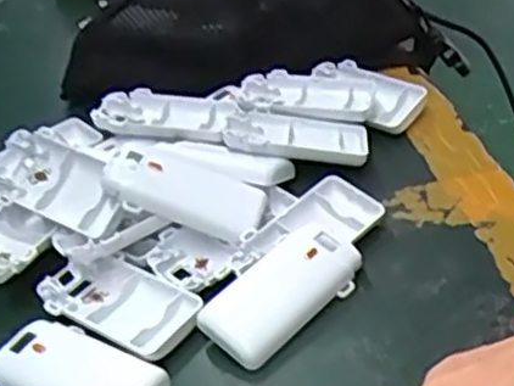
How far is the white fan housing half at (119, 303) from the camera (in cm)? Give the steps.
Edges: (47, 277), (182, 341)
Actual size ≈ 8.2 cm
Apparent size = √((182 − 47)² + (341 − 277)²) = 149 px
Focal length ≈ 790 px
Depth = focal length × actual size / apparent size = 790 × 8.2 / 149 = 43.5 cm
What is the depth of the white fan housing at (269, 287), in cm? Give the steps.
Edges: (219, 346), (348, 239)
Actual size ≈ 9.1 cm
Apparent size = √((348 − 219)² + (346 − 239)²) = 168 px
Depth = focal length × actual size / apparent size = 790 × 9.1 / 168 = 42.8 cm
